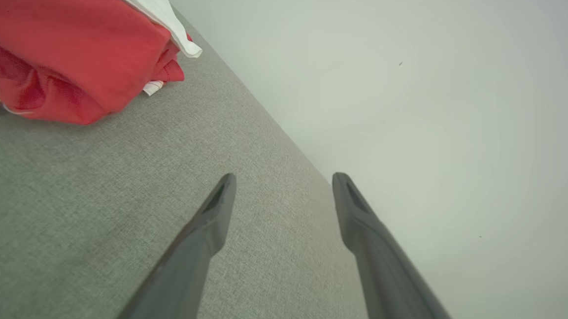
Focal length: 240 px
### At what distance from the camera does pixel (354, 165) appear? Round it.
66 cm from the camera.

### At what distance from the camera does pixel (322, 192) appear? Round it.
41 cm from the camera.

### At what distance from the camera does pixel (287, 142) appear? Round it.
42 cm from the camera.

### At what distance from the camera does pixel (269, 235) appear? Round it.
25 cm from the camera.

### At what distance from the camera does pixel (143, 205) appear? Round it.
17 cm from the camera.

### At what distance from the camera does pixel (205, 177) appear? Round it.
23 cm from the camera.

